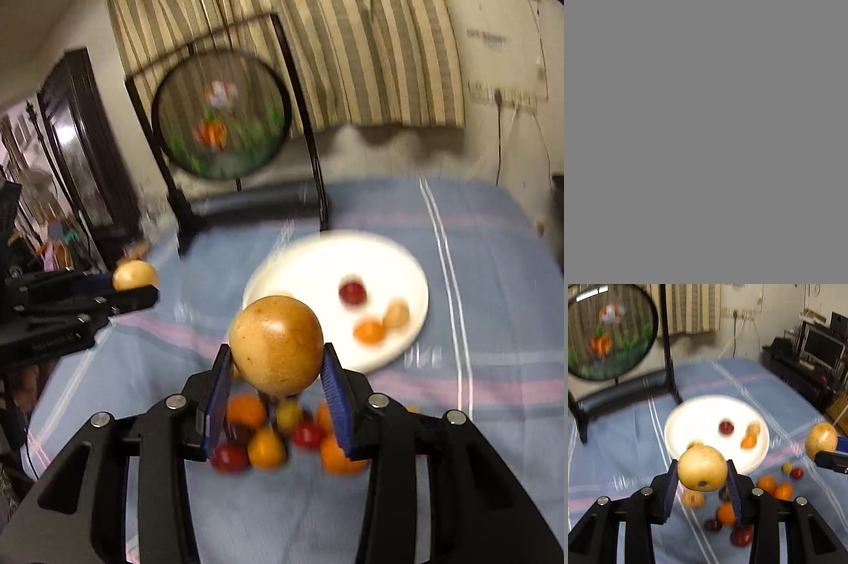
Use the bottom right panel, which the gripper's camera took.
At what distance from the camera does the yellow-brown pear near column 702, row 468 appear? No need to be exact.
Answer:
10 centimetres.
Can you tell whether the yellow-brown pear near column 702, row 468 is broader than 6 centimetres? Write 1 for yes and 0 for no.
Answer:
0
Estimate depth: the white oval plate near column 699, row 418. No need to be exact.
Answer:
42 centimetres.
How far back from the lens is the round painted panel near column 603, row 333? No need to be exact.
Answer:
28 centimetres.
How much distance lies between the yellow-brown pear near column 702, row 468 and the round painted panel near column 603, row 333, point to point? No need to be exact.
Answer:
41 centimetres.
